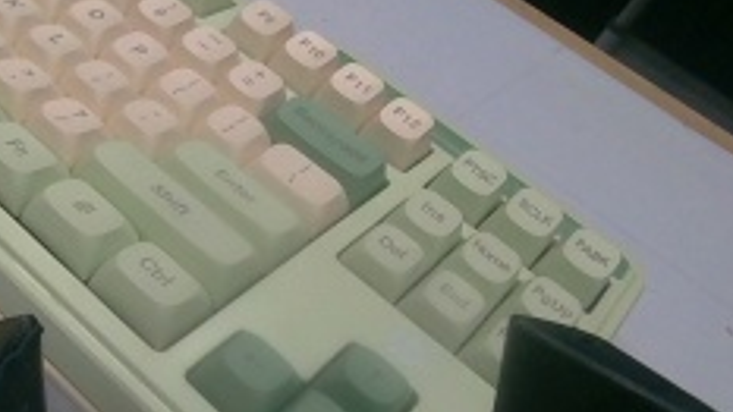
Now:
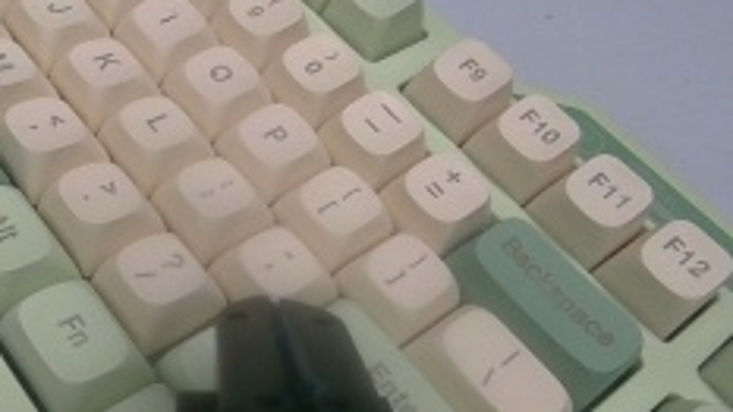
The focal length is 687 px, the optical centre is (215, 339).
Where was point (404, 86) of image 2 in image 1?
[224, 30]
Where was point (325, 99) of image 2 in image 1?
[170, 30]
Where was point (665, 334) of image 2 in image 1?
[403, 169]
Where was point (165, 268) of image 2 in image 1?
[74, 116]
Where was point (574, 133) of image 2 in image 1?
[333, 53]
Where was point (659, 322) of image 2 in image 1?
[399, 161]
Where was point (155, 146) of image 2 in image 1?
[56, 51]
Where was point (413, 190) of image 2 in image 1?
[234, 81]
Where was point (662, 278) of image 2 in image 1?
[393, 129]
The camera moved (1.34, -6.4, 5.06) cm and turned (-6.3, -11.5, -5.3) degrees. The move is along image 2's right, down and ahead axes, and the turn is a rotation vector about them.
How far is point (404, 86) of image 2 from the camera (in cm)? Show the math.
Match in image 1: (224, 30)
Lens distortion: small
With the camera's turn undone = (224, 30) rotated by (6.3, 11.5, 5.3) degrees = (404, -68)
Shift in y = -68 − 86 = -154 px
Pixels from centre = -68 − 339 = -407 px
Depth = (focal length × move down − pixels from centre × move ahead) / shift = (687 × (-6.4) − (-407) × 5.06) / (-154) = (-4396.8 − (-2059.42)) / (-154) = -2337.38 / (-154) = 15.2 cm
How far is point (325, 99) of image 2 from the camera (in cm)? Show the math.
Match in image 1: (170, 30)
Lens distortion: small
With the camera's turn undone = (170, 30) rotated by (6.3, 11.5, 5.3) degrees = (345, -67)
Shift in y = -67 − 99 = -166 px
Pixels from centre = -67 − 339 = -406 px
Depth = (focal length × move down − pixels from centre × move ahead) / shift = (687 × (-6.4) − (-406) × 5.06) / (-166) = (-4396.8 − (-2054.36)) / (-166) = -2342.44 / (-166) = 14.1 cm
